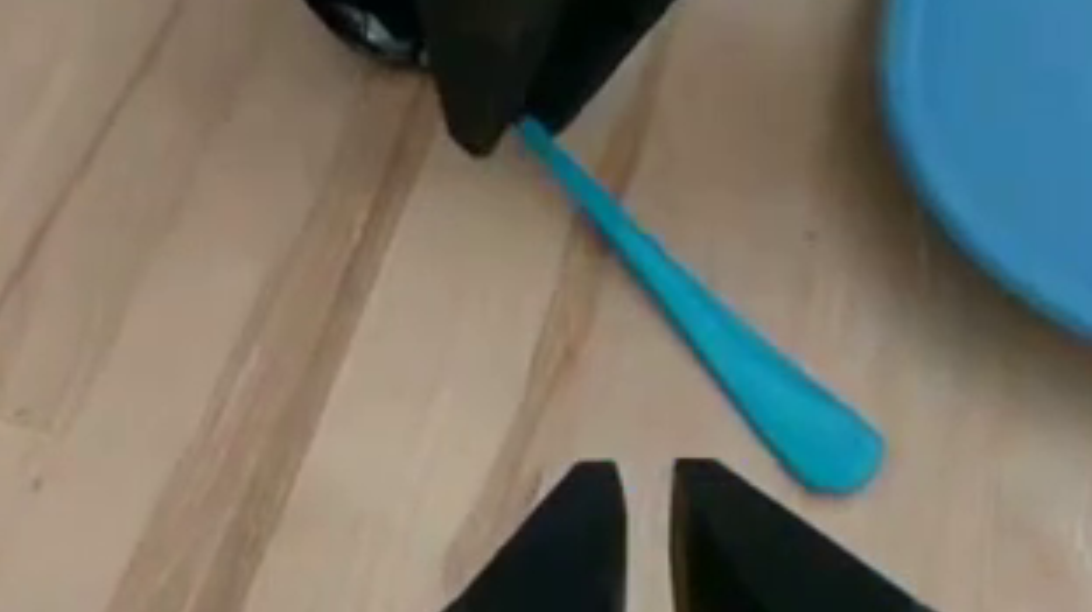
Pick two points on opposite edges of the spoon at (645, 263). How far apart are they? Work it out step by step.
Real span: about 10.4 cm
Edges: (525, 143), (866, 484)
Span in pixels = sqrt((866 - 525)^2 + (484 - 143)^2) = 482 px
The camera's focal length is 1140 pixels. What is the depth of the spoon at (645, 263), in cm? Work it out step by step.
Distance from the camera = focal length * real span / span in pixels = 1140 * 10.4 / 482 = 24.6 cm
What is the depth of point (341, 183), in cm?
25.0
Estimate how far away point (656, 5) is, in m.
0.231
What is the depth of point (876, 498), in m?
0.227
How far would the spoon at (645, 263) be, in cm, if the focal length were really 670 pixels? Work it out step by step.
Distance from the camera = focal length * real span / span in pixels = 670 * 10.4 / 482 = 14.5 cm
